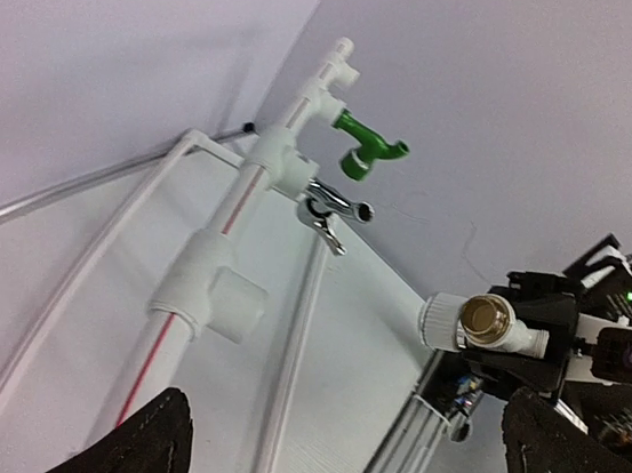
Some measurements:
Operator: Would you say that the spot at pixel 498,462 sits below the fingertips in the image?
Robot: Yes.
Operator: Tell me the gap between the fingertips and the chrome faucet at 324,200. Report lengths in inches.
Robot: Around 10.4 in to the chrome faucet at 324,200.
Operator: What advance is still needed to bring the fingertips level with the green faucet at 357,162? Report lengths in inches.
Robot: Close to 16.1 in.
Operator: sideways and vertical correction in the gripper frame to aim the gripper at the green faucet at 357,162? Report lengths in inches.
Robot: The sideways and vertical offset from the gripper's axis to the green faucet at 357,162 is 0.2 in to the right and 2.6 in down.
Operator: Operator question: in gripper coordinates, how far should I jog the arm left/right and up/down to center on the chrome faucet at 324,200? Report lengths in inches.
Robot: Move 1.0 in to the left and 2.1 in down.
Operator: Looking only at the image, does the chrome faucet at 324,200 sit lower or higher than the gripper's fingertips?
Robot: In the image, the chrome faucet at 324,200 appears higher than the gripper's fingertips.
